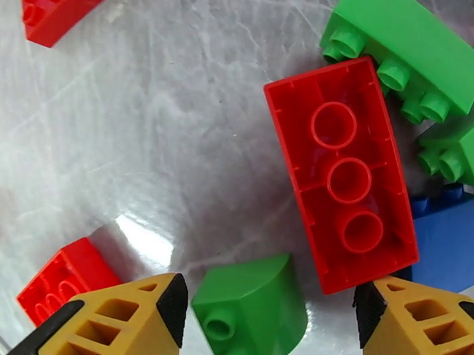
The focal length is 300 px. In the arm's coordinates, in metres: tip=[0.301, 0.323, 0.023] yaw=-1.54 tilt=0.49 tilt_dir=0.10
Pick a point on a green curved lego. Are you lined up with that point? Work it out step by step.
Green curved lego: at (250, 309)
Where the gripper would land: (275, 289)
Error right in the image ≈ -0.007 m
Error up in the image ≈ -0.001 m
Image right, in the arm's axes = (cos(yaw), sin(yaw)) = (cos(-1.54), sin(-1.54)) = (0.031, -1.000)
Image up, in the arm's axes = (-sin(yaw), cos(yaw)) = (1.000, 0.031)
Move = error right · image right + error up · image up = -0.007 · (0.031, -1.000) + (-0.001) · (1.000, 0.031) = (-0.001, 0.007) m
New position = tip + move = (0.301, 0.323) + (-0.001, 0.007) = (0.300, 0.330) m
Distance to move = √((-0.001)² + 0.007²) = 0.007 m
Lined up (within 0.02 m)? 0.007 < 0.02, so yes
